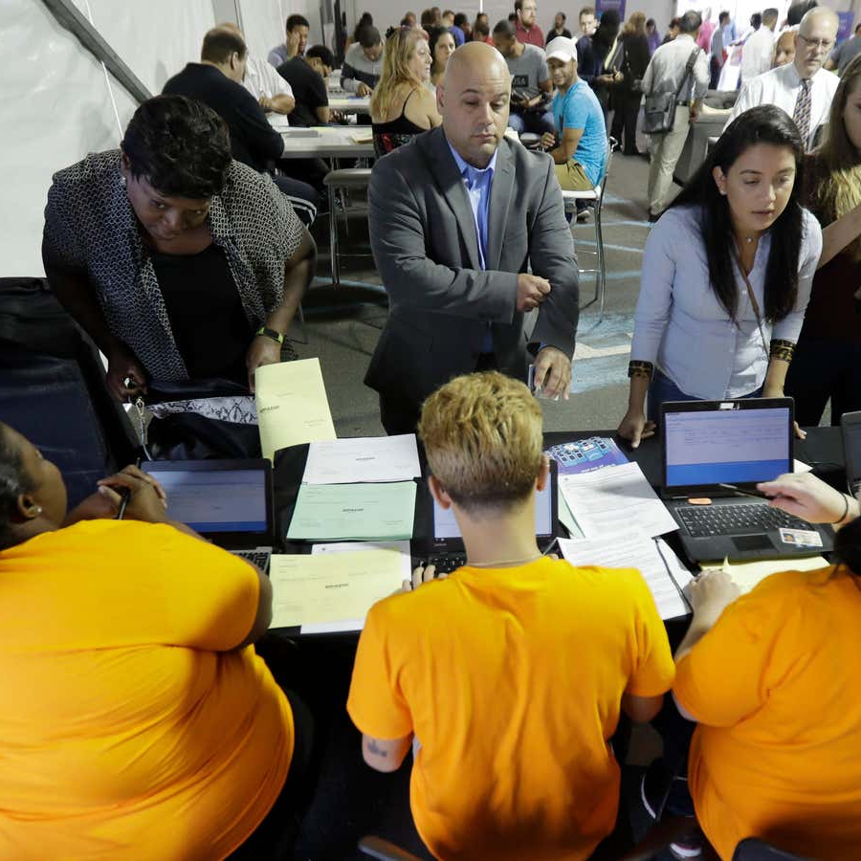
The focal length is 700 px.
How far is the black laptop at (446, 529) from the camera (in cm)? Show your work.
Edge pixels: (414, 554), (562, 526)
True size ~ 33.4 cm
Size in pixels = sqrt((562 - 414)**2 + (554 - 526)**2) = 151 px
Depth = focal length * true size / size in pixels = 700 * 33.4 / 151 = 154.8 cm
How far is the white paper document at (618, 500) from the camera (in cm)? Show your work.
Edge pixels: (560, 519), (669, 512)
True size ~ 25.9 cm
Size in pixels = sqrt((669 - 560)**2 + (519 - 512)**2) = 109 px
Depth = focal length * true size / size in pixels = 700 * 25.9 / 109 = 166.3 cm
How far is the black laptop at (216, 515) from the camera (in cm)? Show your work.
Edge pixels: (141, 466), (271, 466)
True size ~ 28.7 cm
Size in pixels = 271 - 141 = 130 px
Depth = focal length * true size / size in pixels = 700 * 28.7 / 130 = 154.5 cm
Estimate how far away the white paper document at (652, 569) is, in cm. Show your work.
Edge pixels: (562, 539), (687, 615)
True size ~ 31.7 cm
Size in pixels = sqrt((687 - 562)**2 + (615 - 539)**2) = 146 px
Depth = focal length * true size / size in pixels = 700 * 31.7 / 146 = 152.0 cm
